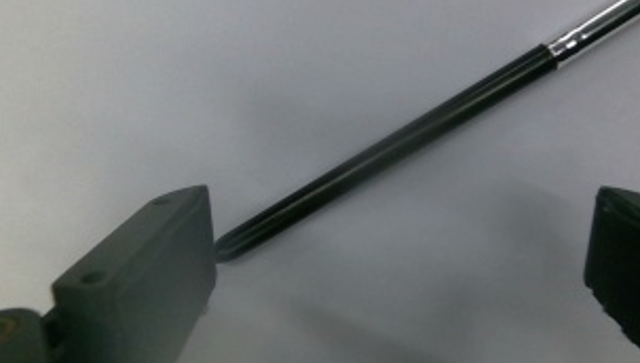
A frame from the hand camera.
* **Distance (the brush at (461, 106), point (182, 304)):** 8.0 cm
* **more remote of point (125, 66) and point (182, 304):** point (125, 66)
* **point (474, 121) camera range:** 11.9 cm
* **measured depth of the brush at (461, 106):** 11.5 cm
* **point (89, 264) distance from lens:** 6.8 cm
